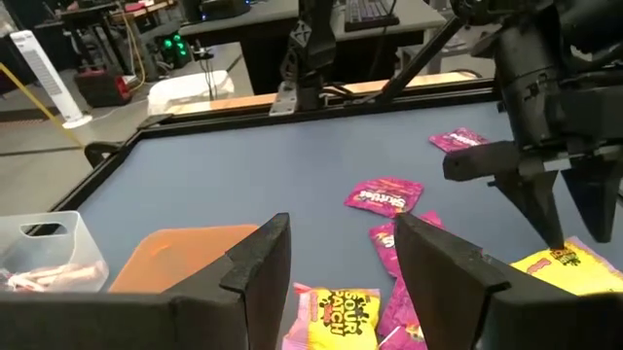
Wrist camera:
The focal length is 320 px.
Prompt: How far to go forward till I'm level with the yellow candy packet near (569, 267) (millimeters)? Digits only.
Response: 135

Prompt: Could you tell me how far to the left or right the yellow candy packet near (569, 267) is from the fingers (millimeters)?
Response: right: 214

